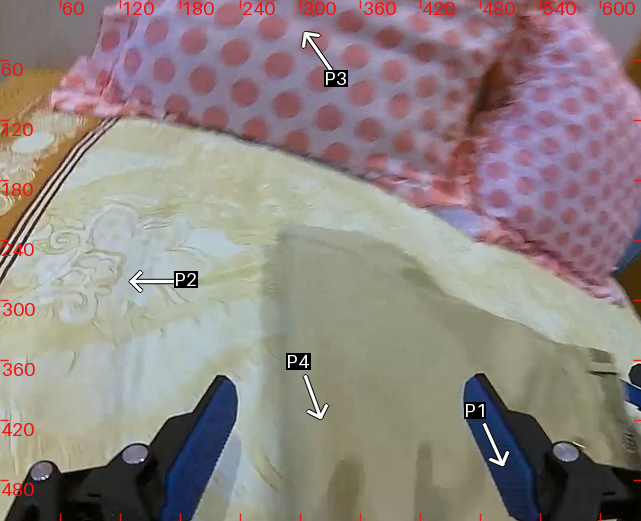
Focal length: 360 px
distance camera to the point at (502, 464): 7.2 centimetres
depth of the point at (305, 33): 31.0 centimetres
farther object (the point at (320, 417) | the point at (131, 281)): The point at (131, 281)
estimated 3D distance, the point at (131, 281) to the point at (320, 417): 12.2 centimetres
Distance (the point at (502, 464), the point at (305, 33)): 37.3 centimetres
